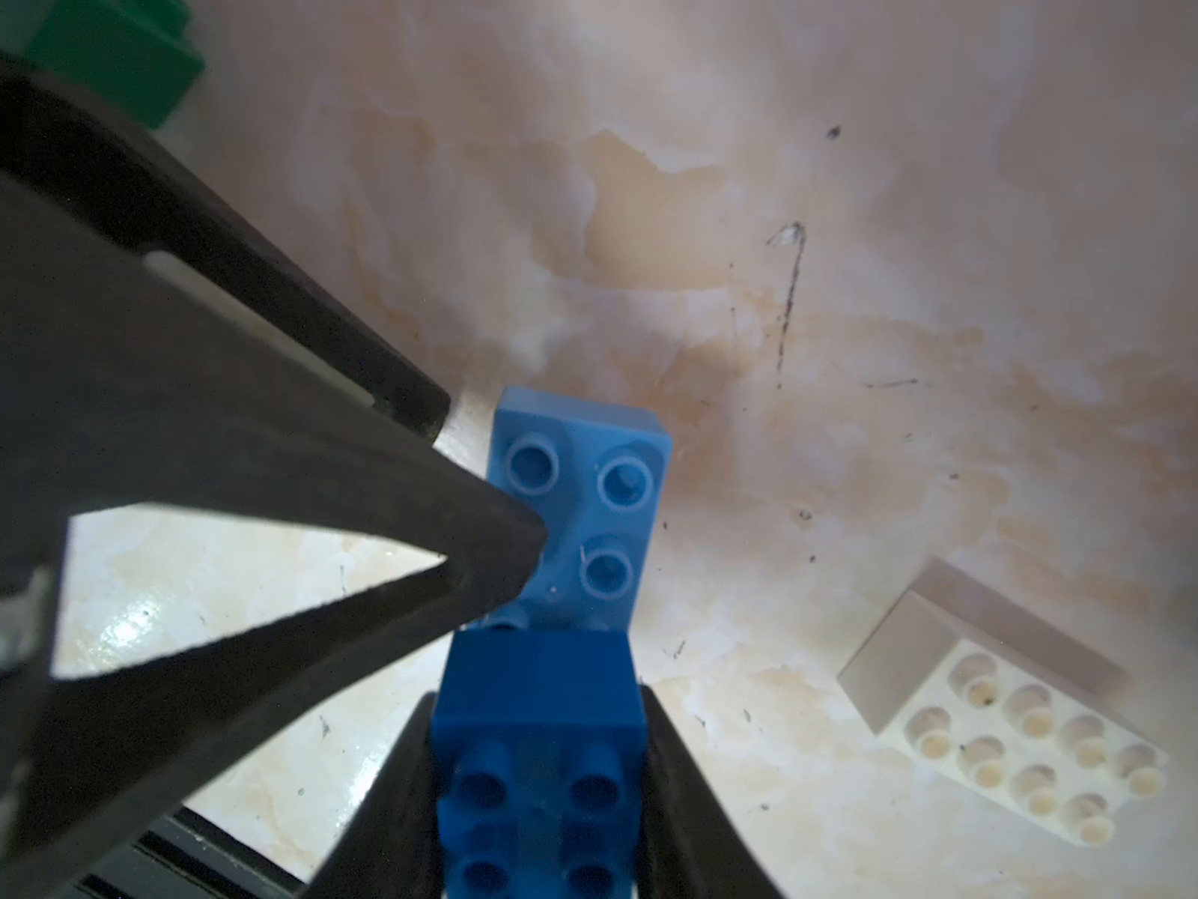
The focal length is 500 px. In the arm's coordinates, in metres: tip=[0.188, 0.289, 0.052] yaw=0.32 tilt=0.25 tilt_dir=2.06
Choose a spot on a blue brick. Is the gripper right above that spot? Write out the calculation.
Blue brick: pixel (539, 722)
Going straight down, the gripper lands at: (545, 724)
Gap right in the image ≈ -0.001 m
Gap up in the image ≈ 0.017 m
Image right, in the arm's axes = (cos(yaw), sin(yaw)) = (cos(0.32), sin(0.32)) = (0.949, 0.315)
Image up, in the arm's axes = (-sin(yaw), cos(yaw)) = (-0.315, 0.949)
Move = gap right × image right + gap up × image up = -0.001 × (0.949, 0.315) + 0.017 × (-0.315, 0.949) = (-0.006, 0.016) m
Goal = tip + move = (0.188, 0.289) + (-0.006, 0.016) = (0.182, 0.305) m
Length of the move = √((-0.006)² + 0.016²) = 0.017 m
Lined up (within 0.02 m)? 0.017 < 0.02, so yes
